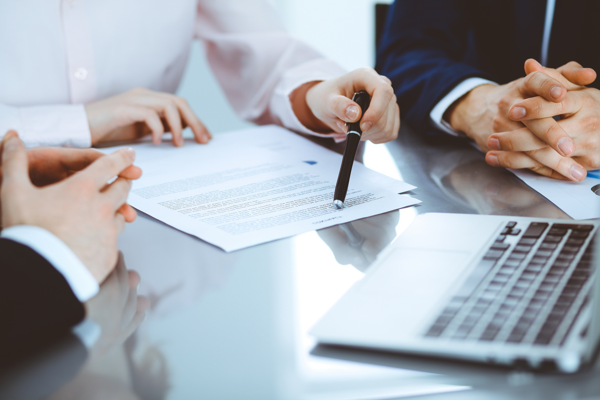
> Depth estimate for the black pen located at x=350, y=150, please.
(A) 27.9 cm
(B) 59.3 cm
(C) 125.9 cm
(B)
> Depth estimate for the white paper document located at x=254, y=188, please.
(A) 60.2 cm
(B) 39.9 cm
(A)
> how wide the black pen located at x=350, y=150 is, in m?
0.010 m.
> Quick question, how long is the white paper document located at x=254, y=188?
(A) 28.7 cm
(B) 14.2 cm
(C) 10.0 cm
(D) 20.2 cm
(A)
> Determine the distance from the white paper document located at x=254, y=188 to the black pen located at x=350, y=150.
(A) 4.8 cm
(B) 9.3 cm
(B)
